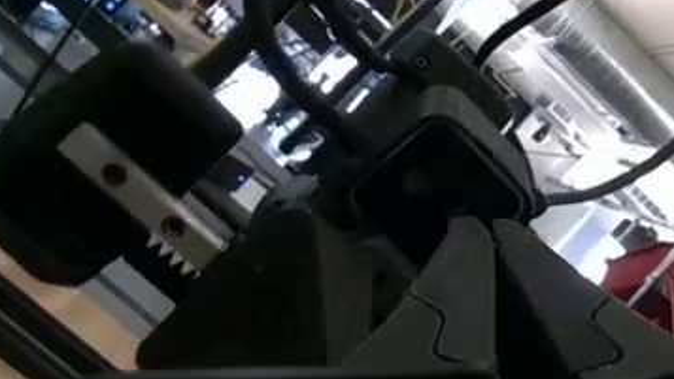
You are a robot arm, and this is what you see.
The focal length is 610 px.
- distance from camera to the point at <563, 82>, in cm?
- 448.4 centimeters.
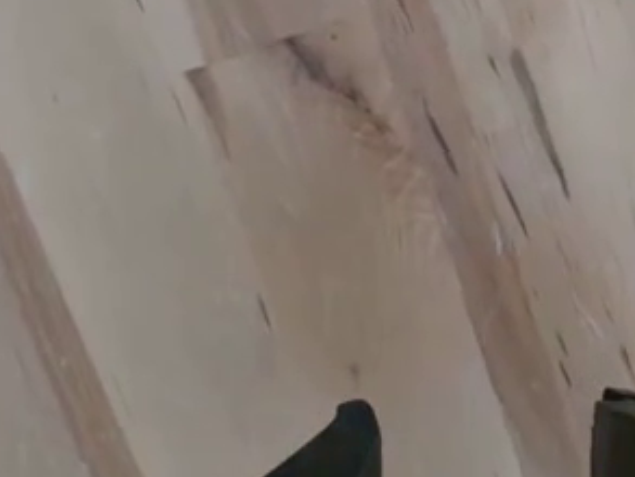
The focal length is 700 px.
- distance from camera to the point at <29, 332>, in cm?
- 17.3 centimeters.
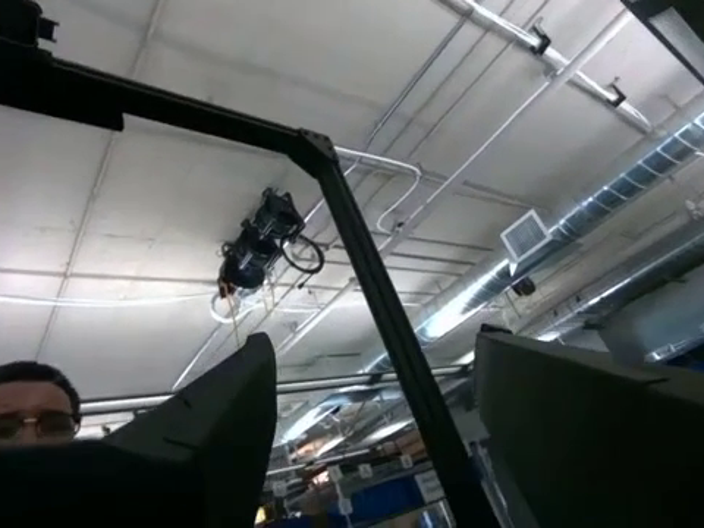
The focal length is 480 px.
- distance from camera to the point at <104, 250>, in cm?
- 316.6 centimeters.
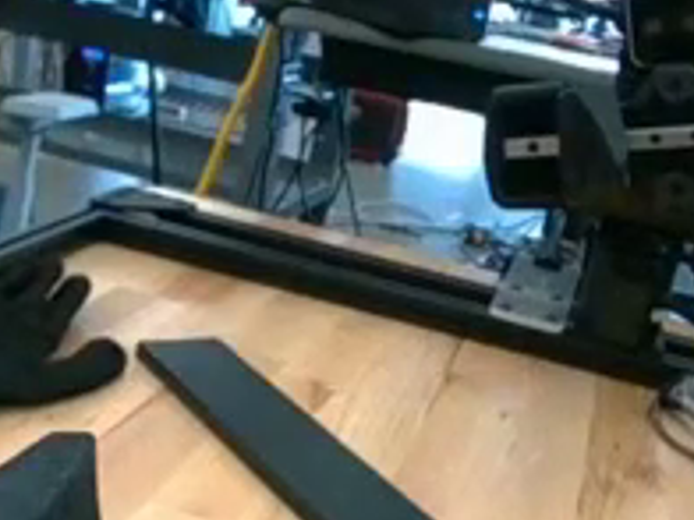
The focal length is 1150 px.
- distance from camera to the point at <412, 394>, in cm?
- 63.8 centimeters.
